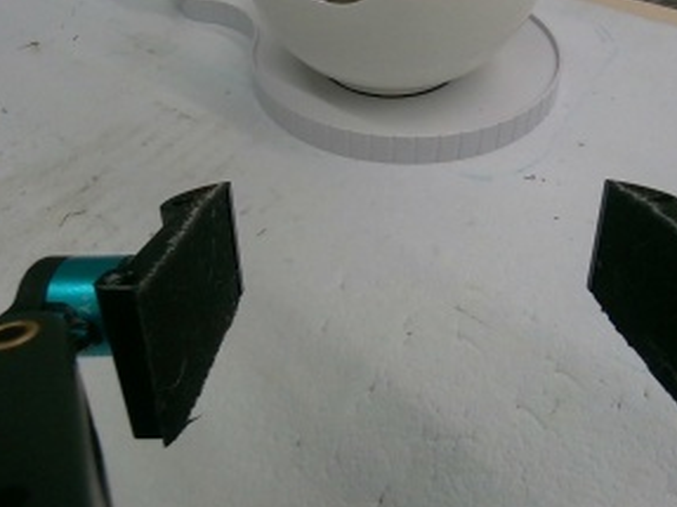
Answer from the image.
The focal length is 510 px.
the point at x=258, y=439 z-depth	15.5 centimetres
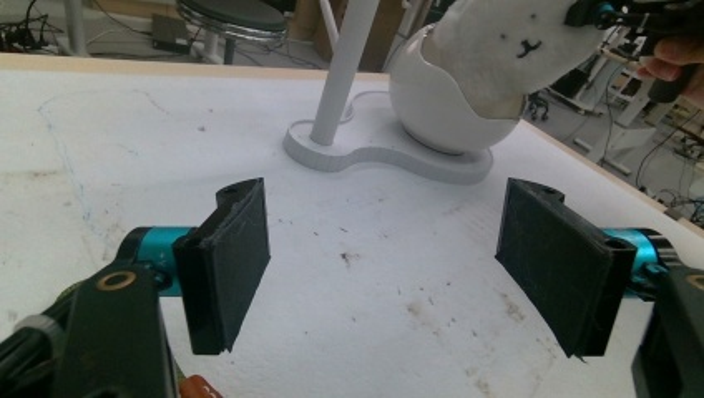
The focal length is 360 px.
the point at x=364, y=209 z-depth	27.0 centimetres
